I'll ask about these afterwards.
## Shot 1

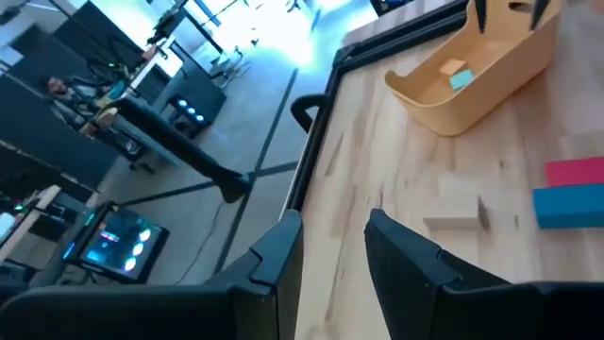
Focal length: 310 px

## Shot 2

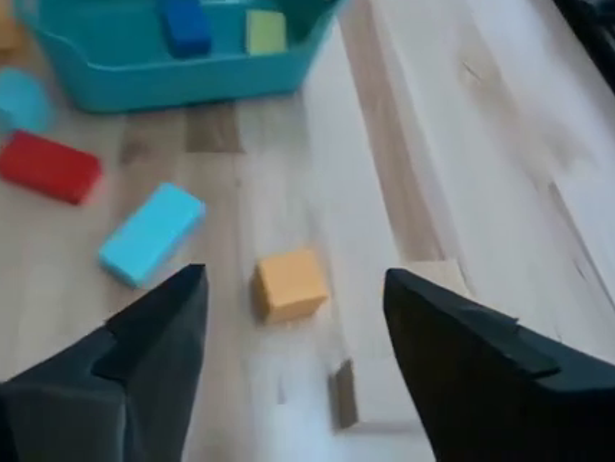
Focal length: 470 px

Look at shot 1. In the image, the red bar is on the right.
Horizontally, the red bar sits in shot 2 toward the left.
